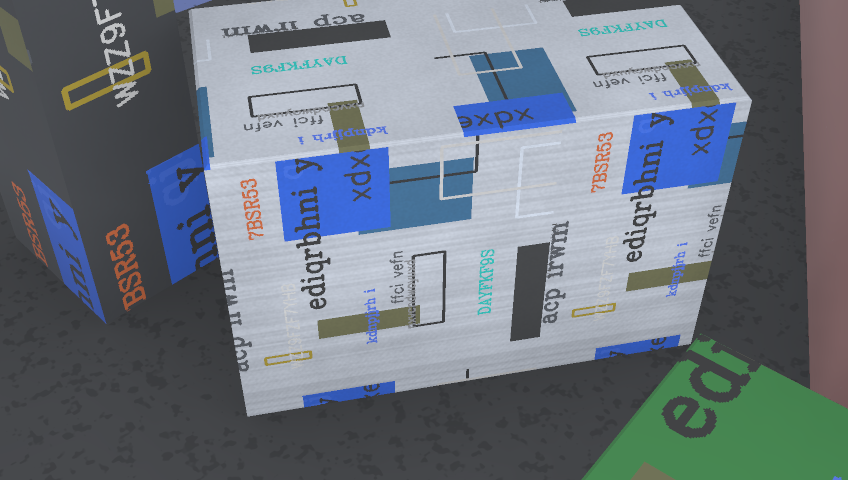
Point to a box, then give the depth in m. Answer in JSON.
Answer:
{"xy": [457, 186], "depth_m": 0.232}

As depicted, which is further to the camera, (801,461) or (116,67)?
(116,67)

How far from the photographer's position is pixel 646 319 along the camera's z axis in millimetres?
276

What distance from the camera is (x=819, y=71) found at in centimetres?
34.4

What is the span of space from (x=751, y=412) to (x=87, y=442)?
15.8cm

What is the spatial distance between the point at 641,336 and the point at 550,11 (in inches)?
3.42

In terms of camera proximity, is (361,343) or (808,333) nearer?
(361,343)

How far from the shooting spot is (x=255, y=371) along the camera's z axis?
0.258m

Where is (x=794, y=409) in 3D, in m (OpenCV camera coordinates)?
(0.070, 0.032, 0.202)

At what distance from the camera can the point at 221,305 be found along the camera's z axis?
298mm

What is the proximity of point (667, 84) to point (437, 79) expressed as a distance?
0.166ft

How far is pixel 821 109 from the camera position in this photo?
329 millimetres

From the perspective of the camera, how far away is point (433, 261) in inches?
9.69

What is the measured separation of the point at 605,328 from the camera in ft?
0.902

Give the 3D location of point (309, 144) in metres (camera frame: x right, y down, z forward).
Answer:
(-0.023, -0.020, 0.221)

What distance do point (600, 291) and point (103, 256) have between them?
5.02 inches

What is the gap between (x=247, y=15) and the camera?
0.258m

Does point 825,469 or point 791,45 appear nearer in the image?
point 825,469
